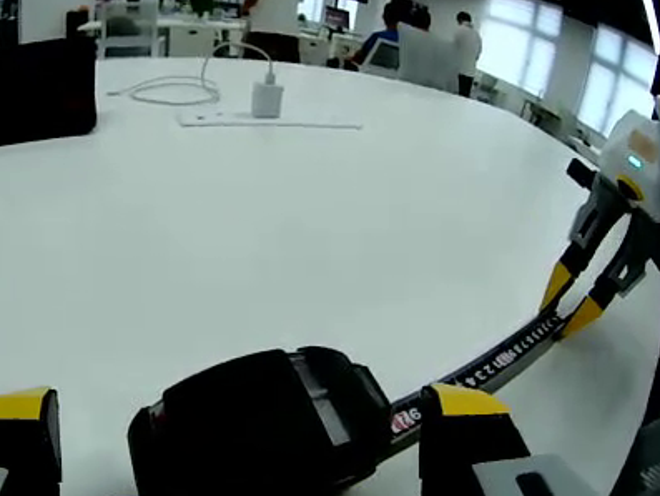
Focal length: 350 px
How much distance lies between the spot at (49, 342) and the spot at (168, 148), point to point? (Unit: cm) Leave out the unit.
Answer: 27.0
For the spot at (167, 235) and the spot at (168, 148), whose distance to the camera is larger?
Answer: spot at (168, 148)
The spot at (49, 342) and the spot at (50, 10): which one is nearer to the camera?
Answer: spot at (49, 342)
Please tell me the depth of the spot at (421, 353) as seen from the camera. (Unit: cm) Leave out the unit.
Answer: 21.7
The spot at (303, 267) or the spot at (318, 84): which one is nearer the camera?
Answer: spot at (303, 267)
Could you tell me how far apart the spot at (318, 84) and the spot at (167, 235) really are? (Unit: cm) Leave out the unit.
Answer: 70.3
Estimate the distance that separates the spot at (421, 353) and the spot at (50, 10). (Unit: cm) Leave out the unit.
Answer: 595.0
